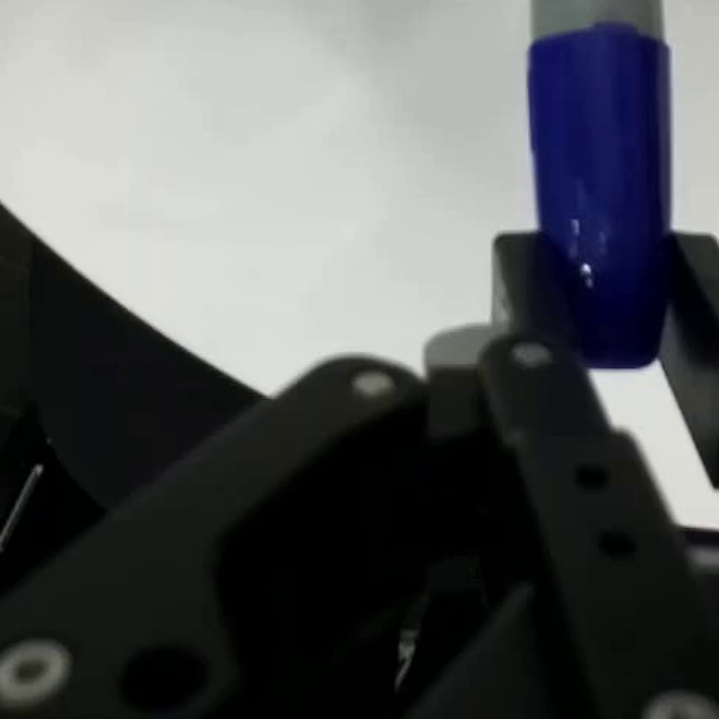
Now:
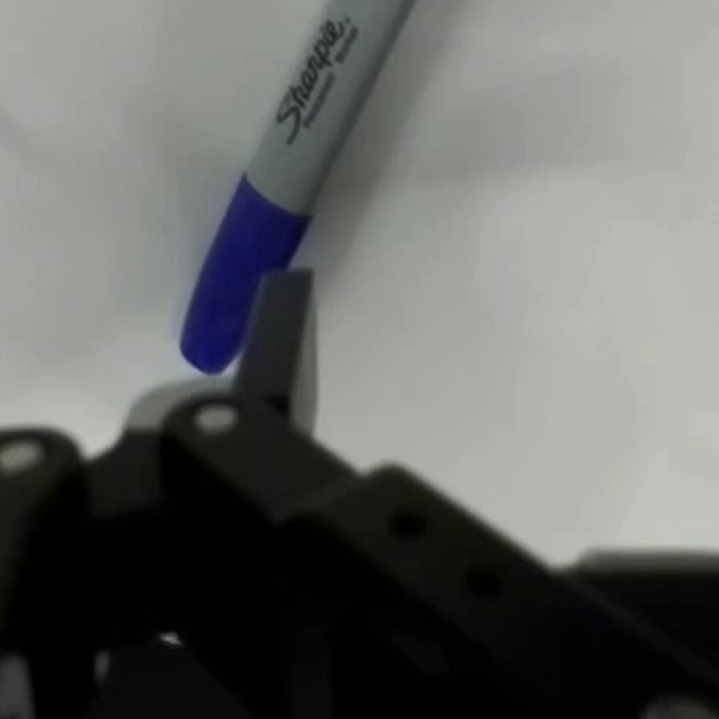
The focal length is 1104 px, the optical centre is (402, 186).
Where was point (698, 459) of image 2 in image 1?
hidden
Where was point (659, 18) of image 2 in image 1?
out of view
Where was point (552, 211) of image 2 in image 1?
hidden
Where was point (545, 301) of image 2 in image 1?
hidden
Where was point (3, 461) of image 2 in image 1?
on the gripper
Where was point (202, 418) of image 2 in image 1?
on the gripper
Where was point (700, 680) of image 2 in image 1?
on the gripper
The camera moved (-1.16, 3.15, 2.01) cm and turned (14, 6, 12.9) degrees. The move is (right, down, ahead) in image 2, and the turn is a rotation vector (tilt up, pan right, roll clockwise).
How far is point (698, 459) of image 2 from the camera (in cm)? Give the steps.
Match in image 1: hidden, so can't triangulate
Depth ≈ 32.5 cm
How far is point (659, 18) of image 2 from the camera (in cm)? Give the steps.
Match in image 1: out of view, so can't triangulate
Depth ≈ 27.7 cm
